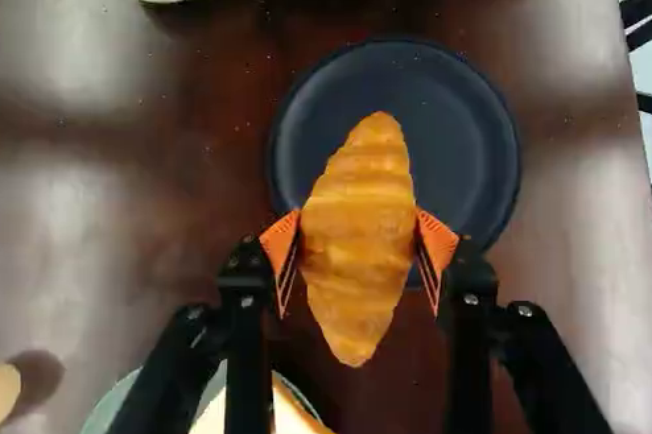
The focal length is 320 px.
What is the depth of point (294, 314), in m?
0.315
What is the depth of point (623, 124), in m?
0.336
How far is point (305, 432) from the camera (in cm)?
25.8
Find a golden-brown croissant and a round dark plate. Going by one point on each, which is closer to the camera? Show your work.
Golden-brown croissant: pixel (358, 217), depth ≈ 16.5 cm
Round dark plate: pixel (452, 112), depth ≈ 33.5 cm
Depths: 16.5 < 33.5
Closer: golden-brown croissant
